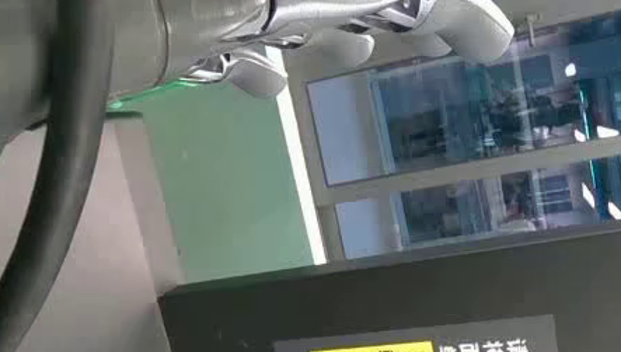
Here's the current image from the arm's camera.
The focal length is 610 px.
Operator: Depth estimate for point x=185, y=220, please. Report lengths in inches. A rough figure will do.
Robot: 23 in.
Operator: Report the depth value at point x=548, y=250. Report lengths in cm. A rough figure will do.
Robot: 39 cm.
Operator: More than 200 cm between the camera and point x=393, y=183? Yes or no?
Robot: Yes.
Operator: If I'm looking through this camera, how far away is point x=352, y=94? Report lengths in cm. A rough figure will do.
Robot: 272 cm.
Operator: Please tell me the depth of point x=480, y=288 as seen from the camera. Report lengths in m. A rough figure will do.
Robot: 0.41 m.
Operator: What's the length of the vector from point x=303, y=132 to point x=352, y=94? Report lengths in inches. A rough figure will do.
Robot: 11 in.
